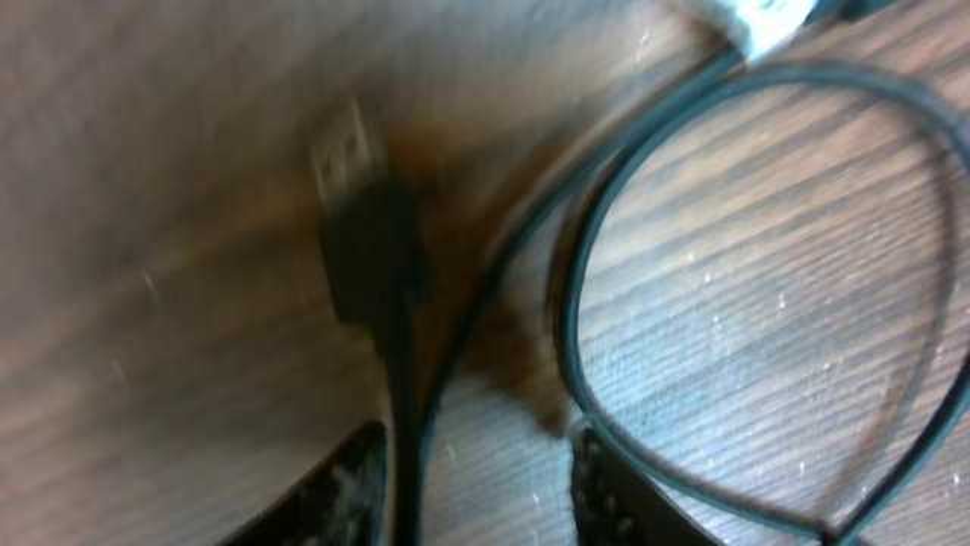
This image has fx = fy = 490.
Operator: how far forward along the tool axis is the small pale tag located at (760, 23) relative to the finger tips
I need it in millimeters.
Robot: Estimated 16mm.
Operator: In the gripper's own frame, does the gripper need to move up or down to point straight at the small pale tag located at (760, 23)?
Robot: Move up.
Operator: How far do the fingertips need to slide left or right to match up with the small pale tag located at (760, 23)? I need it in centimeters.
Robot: Around 4.4cm to the right.
